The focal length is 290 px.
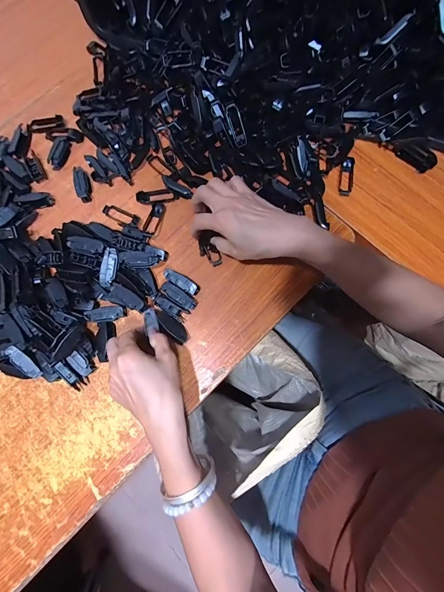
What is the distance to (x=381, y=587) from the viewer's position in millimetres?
242

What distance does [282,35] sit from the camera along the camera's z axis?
1.248ft

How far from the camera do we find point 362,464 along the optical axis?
0.324 meters

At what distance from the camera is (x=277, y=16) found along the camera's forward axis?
0.366 meters

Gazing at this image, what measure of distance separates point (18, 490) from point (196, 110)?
1.678 feet

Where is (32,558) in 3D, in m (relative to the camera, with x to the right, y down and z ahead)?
(-0.210, 0.291, 0.316)

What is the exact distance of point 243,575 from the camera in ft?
0.872

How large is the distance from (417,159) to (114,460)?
560mm

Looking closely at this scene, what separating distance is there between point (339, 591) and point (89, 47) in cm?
77.7

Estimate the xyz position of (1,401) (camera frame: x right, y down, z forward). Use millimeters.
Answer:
(-272, 130, 353)

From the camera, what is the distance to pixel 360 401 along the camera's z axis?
0.409 meters

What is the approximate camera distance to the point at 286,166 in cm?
40.3

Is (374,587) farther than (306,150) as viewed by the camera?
No

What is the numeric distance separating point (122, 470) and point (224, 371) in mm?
163

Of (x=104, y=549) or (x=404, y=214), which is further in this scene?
(x=104, y=549)

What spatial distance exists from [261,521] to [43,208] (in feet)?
1.758

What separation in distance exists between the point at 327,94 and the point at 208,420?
1.712 ft

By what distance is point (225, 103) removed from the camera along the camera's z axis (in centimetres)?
38.4

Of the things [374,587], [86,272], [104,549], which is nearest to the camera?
[374,587]

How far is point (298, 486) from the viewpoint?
383 mm

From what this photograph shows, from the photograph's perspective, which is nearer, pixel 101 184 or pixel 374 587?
pixel 374 587

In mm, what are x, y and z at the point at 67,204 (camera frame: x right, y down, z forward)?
(-221, -131, 410)

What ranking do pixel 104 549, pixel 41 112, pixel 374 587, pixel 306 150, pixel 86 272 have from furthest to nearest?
pixel 104 549 > pixel 41 112 > pixel 306 150 > pixel 86 272 > pixel 374 587
